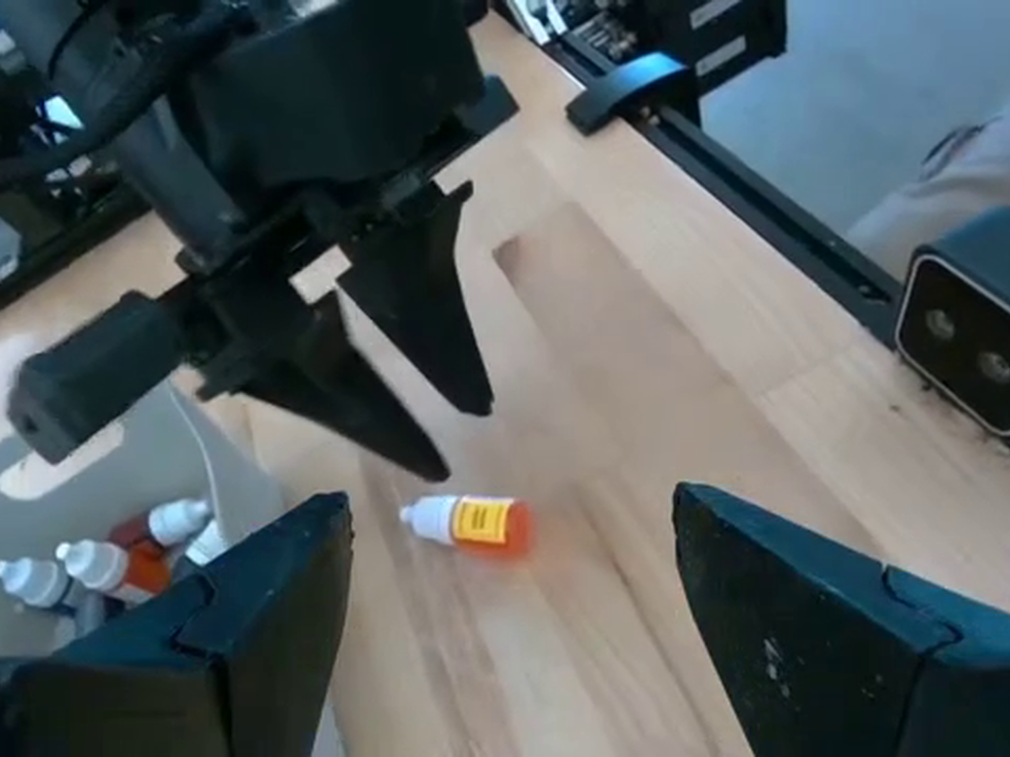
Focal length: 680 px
**Question:** What's the minimum gripper opening that fits around the bottle at 485,524? In inches, please.
**Answer:** 0.7 inches, roughly.

**Question:** Tell me the distance from the camera to the white cap at 34,579. In inches, please.
**Answer:** I'd estimate 10.7 inches.

